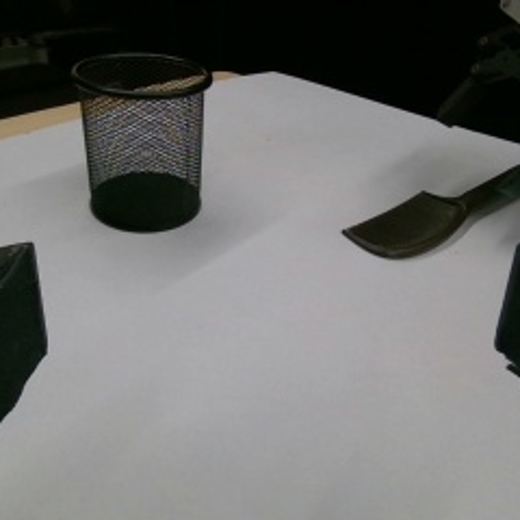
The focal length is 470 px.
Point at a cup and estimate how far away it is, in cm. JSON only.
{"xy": [141, 139], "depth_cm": 29.0}
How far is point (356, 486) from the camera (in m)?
0.194
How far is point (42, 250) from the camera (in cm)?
30.6
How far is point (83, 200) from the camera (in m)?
0.361
